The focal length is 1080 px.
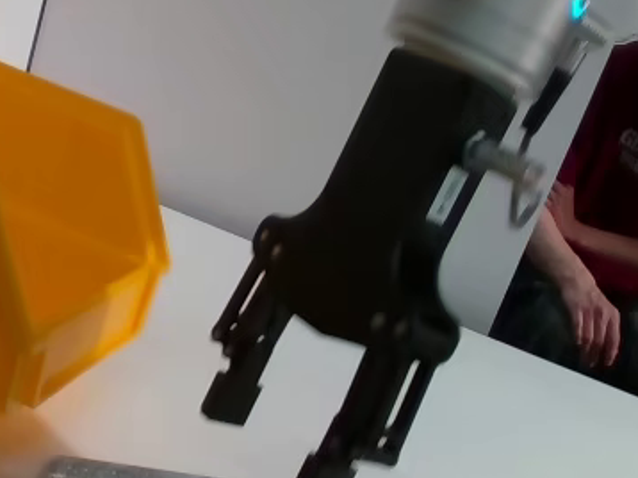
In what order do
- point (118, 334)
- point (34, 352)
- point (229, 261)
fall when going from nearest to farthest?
point (34, 352) < point (118, 334) < point (229, 261)

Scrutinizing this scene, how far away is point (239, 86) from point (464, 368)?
27.7cm

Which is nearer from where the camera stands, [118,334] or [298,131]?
[118,334]

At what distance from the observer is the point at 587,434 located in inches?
26.47

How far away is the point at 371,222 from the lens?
33.5cm

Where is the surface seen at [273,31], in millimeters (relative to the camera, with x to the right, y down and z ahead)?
(-34, -152, 813)

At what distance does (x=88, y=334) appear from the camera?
17.51 inches

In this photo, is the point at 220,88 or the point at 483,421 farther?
the point at 220,88

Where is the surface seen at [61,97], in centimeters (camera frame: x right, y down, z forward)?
(-11.9, -6.5, 50.3)

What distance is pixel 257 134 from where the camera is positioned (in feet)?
2.726

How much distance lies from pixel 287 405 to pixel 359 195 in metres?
0.245

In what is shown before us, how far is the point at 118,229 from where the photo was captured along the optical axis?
50.6 cm

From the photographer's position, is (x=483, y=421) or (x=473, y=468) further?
(x=483, y=421)

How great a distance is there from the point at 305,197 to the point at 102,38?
19.7 centimetres

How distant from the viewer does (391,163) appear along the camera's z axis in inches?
13.14

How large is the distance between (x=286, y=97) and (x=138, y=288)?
0.360 metres

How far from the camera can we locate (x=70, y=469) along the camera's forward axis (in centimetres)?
40.8

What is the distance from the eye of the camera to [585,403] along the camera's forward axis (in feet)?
2.375

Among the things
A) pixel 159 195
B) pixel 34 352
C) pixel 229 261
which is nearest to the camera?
pixel 34 352

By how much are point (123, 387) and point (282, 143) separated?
13.85 inches

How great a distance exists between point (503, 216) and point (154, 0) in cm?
30.6

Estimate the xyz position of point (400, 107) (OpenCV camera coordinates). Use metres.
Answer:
(0.024, -0.040, 0.334)

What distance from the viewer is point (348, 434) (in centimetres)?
34.5
